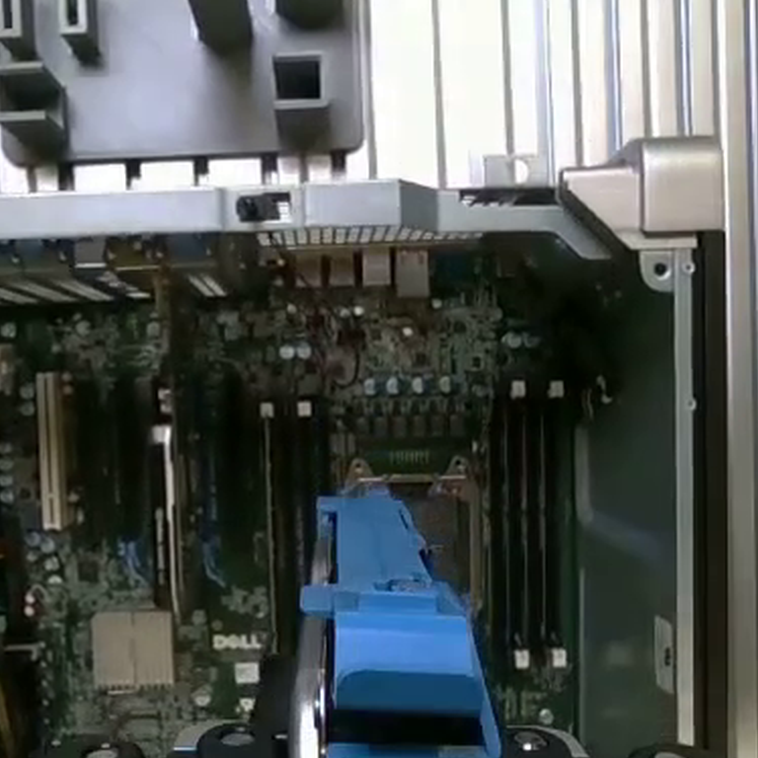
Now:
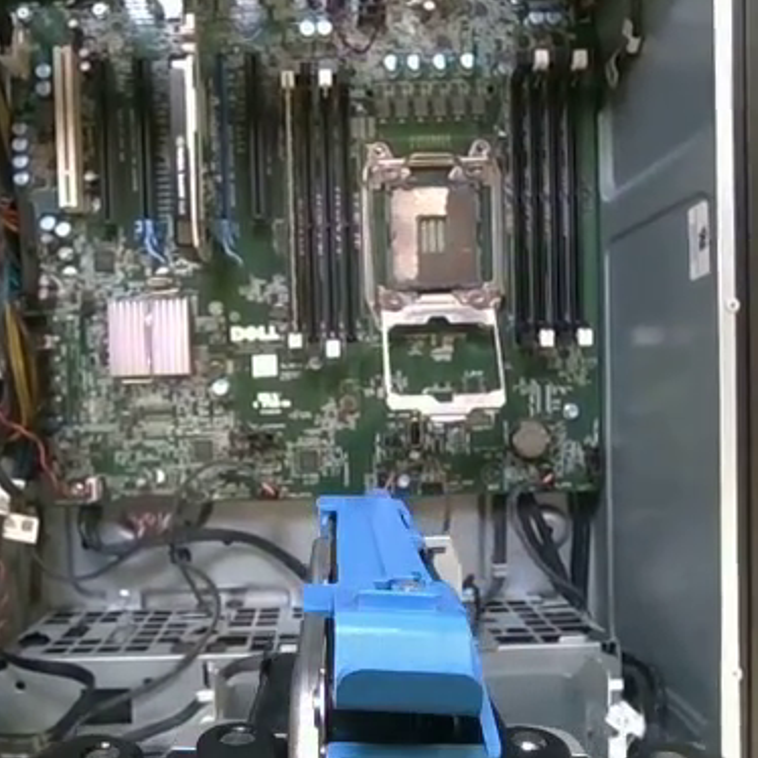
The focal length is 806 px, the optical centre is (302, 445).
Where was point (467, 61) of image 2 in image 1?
[445, 385]
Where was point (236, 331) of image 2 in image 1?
[218, 639]
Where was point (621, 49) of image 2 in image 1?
[596, 390]
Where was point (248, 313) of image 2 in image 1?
[230, 622]
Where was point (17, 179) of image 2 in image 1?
[2, 497]
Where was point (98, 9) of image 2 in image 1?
[81, 326]
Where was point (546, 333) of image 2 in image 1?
[520, 653]
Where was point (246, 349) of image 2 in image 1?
[228, 657]
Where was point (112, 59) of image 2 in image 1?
[95, 377]
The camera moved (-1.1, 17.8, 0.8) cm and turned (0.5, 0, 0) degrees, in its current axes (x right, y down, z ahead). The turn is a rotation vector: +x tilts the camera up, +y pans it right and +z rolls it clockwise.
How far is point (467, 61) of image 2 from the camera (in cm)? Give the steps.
In image 1: (445, 385)
Lens distortion: small
With the camera's turn undone = (445, 385) rotated by (-0.5, 0, 0) degrees = (445, 392)
Shift in y = 392 - 61 = 331 px
Pixels from centre = 392 - 445 = -53 px
Depth = (focal length × move down - pixels from centre × move ahead) / shift = (806 × 17.8 - (-53) × 0.8) / 331 = (14346.8 - (-42.4)) / 331 = 14389.2 / 331 = 43.5 cm
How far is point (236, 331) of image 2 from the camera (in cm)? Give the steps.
In image 1: (218, 639)
Lens distortion: small
With the camera's turn undone = (218, 639) rotated by (-0.5, 0, 0) degrees = (218, 646)
Shift in y = 646 - 331 = 315 px
Pixels from centre = 646 - 445 = 201 px
Depth = (focal length × move down - pixels from centre × move ahead) / shift = (806 × 17.8 - 201 × 0.8) / 315 = (14346.8 - 160.8) / 315 = 14186 / 315 = 45.0 cm
